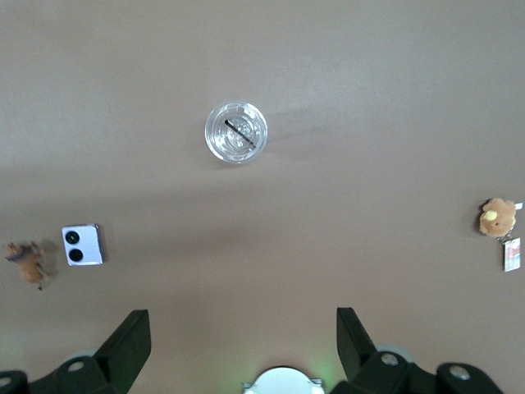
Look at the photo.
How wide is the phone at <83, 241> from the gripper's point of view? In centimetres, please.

approximately 7.9 cm

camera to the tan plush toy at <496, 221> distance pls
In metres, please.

approximately 0.629 m

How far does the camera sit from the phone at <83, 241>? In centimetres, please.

approximately 66.6 cm

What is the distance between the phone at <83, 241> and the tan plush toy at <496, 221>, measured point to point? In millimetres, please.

approximately 849 mm

